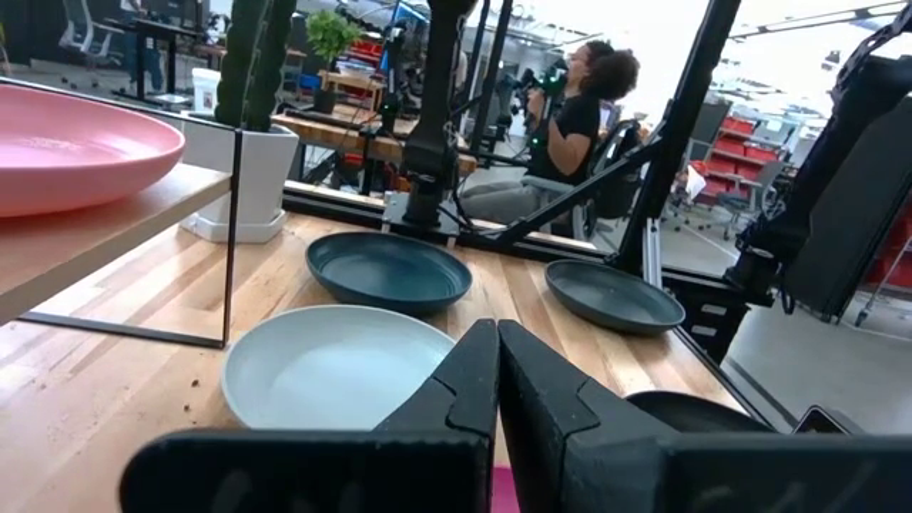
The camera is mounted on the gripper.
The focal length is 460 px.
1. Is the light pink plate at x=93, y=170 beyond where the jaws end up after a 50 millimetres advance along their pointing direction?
yes
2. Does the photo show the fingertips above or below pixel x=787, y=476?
In the photo, the fingertips are above pixel x=787, y=476.
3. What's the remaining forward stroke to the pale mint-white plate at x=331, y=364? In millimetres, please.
255 millimetres more.
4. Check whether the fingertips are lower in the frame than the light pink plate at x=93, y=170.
Yes.
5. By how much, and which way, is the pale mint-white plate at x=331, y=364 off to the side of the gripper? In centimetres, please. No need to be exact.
For the pale mint-white plate at x=331, y=364: 12 centimetres left.
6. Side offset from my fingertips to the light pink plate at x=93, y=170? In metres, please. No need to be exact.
Best guess: 0.16 metres left.
